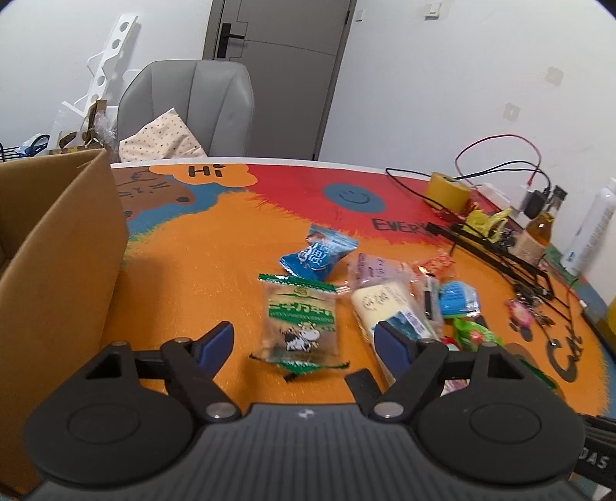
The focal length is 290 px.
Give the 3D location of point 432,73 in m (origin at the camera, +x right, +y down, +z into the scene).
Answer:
(0.513, -0.741, 0.890)

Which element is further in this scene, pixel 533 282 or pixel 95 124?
pixel 95 124

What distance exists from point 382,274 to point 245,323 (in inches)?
4.78

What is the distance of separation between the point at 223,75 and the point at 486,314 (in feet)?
3.231

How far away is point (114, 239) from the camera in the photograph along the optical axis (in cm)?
16.6

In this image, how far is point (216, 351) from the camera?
11.9 centimetres

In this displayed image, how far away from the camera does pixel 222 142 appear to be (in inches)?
33.87

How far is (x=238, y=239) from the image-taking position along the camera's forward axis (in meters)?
0.278

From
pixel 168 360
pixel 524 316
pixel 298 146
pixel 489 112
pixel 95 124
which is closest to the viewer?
pixel 168 360

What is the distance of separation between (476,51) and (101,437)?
1169mm

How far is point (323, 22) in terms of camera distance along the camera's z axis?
4.521ft

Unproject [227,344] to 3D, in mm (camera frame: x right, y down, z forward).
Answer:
(-37, 42, 131)

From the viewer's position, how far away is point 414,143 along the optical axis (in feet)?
3.497

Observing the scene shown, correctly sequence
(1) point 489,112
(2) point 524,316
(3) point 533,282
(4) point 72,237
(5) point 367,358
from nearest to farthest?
(4) point 72,237 → (5) point 367,358 → (2) point 524,316 → (3) point 533,282 → (1) point 489,112

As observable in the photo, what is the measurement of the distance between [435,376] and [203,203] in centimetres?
30.9

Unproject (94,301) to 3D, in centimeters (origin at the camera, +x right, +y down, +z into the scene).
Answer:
(-12.2, 2.5, 13.2)

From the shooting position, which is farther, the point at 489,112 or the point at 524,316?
the point at 489,112

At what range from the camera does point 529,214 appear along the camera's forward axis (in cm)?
50.5

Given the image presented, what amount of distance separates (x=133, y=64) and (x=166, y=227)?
5.652 ft

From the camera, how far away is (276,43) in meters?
1.410

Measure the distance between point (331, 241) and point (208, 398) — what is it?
0.201 metres

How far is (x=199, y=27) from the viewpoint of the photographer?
120.4 centimetres

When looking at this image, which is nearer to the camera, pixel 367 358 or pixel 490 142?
pixel 367 358
